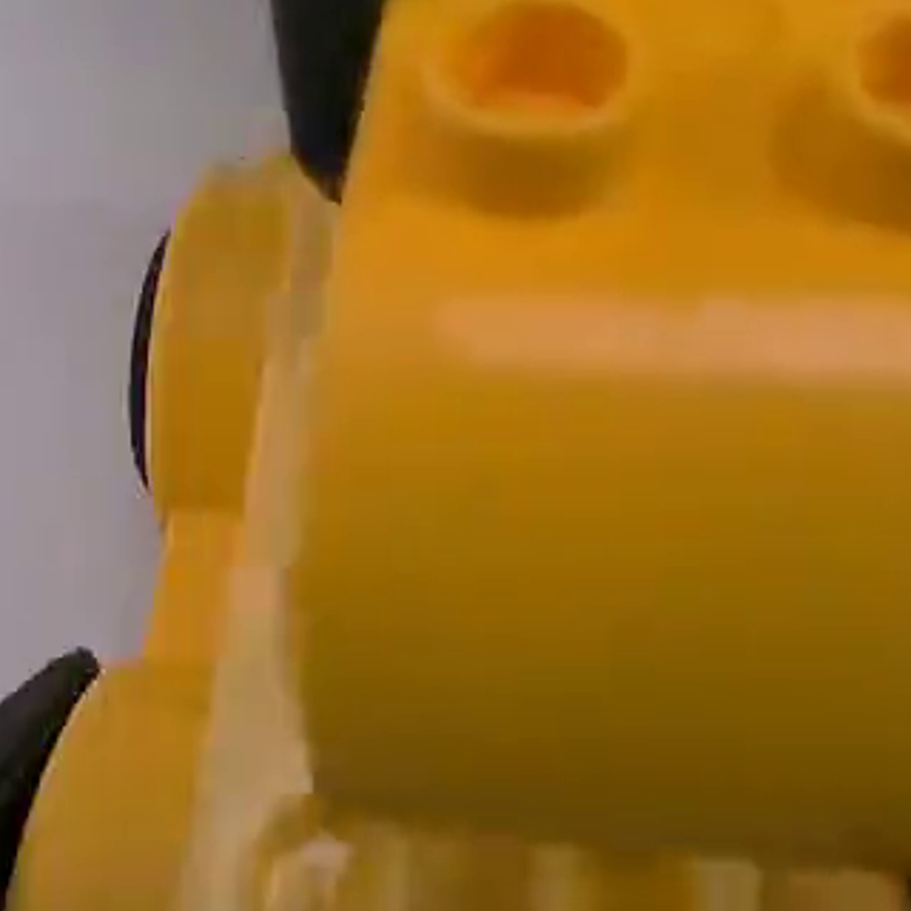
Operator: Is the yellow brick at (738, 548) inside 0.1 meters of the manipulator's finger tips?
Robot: Yes.
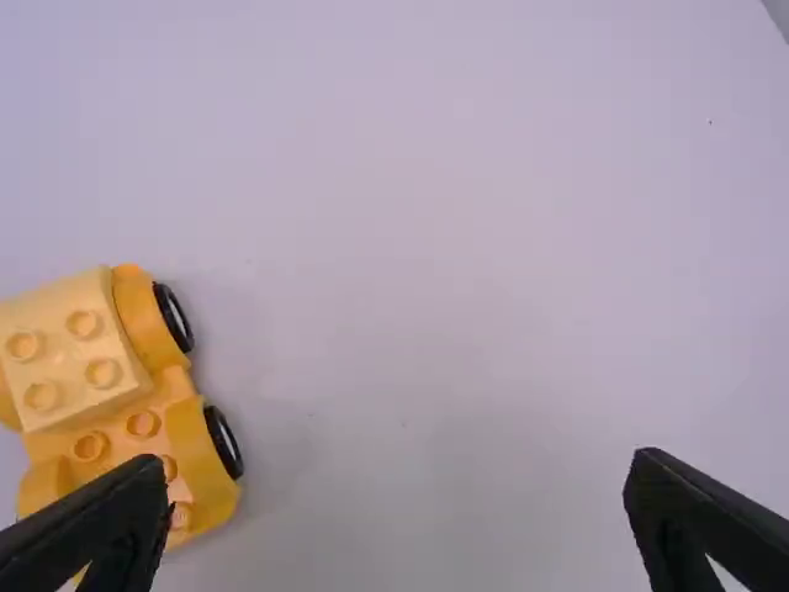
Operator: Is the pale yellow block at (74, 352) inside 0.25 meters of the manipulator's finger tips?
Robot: Yes.
